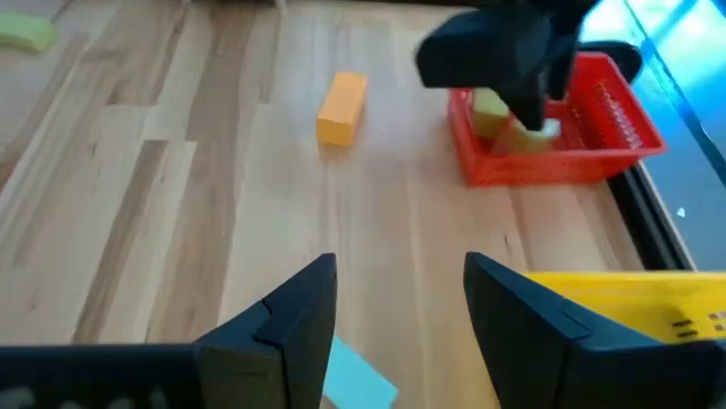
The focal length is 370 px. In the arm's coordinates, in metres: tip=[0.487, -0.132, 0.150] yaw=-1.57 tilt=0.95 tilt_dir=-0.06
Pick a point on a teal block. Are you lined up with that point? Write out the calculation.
Teal block: at (357, 381)
Spot straight below the gripper: (368, 360)
Gap right in the image ≈ -0.006 m
Gap up in the image ≈ -0.012 m
Image right, in the arm's axes = (cos(yaw), sin(yaw)) = (cos(-1.57), sin(-1.57)) = (0.001, -1.000)
Image up, in the arm's axes = (-sin(yaw), cos(yaw)) = (1.000, 0.001)
Move = gap right × image right + gap up × image up = -0.006 × (0.001, -1.000) + (-0.012) × (1.000, 0.001) = (-0.012, 0.006) m
Target = tip + move = (0.487, -0.132) + (-0.012, 0.006) = (0.475, -0.126) m
Length of the move = √((-0.012)² + 0.006²) = 0.013 m
Lined up (within 0.02 m)? 0.013 < 0.02, so yes
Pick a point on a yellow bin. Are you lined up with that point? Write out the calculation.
Yellow bin: at (635, 301)
Spot straight below the gripper: (368, 360)
Gap right in the image ≈ 0.184 m
Gap up in the image ≈ 0.040 m
Image right, in the arm's axes = (cos(yaw), sin(yaw)) = (cos(-1.57), sin(-1.57)) = (0.001, -1.000)
Image up, in the arm's axes = (-sin(yaw), cos(yaw)) = (1.000, 0.001)
Move = gap right × image right + gap up × image up = 0.184 × (0.001, -1.000) + 0.040 × (1.000, 0.001) = (0.040, -0.184) m
Target = tip + move = (0.487, -0.132) + (0.040, -0.184) = (0.527, -0.316) m
Length of the move = √(0.040² + (-0.184)²) = 0.188 m
Lined up (within 0.02 m)? 0.188 ≥ 0.02, so no
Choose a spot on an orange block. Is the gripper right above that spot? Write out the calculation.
Orange block: at (344, 105)
Spot straight below the gripper: (368, 360)
Gap right in the image ≈ -0.024 m
Gap up in the image ≈ 0.194 m
Image right, in the arm's axes = (cos(yaw), sin(yaw)) = (cos(-1.57), sin(-1.57)) = (0.001, -1.000)
Image up, in the arm's axes = (-sin(yaw), cos(yaw)) = (1.000, 0.001)
Move = gap right × image right + gap up × image up = -0.024 × (0.001, -1.000) + 0.194 × (1.000, 0.001) = (0.194, 0.024) m
Target = tip + move = (0.487, -0.132) + (0.194, 0.024) = (0.681, -0.108) m
Length of the move = √(0.194² + 0.024²) = 0.195 m
Lined up (within 0.02 m)? 0.195 ≥ 0.02, so no
